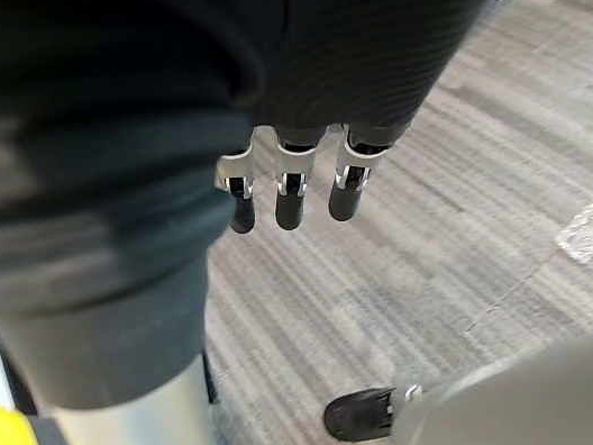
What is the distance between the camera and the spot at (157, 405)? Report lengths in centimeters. 5.8
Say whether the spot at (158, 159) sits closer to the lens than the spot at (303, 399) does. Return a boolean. True
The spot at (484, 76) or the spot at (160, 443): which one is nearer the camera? spot at (160, 443)
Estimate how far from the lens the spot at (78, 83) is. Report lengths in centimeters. 3.9
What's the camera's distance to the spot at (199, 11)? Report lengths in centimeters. 4.3
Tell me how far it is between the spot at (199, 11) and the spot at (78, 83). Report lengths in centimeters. 1.7
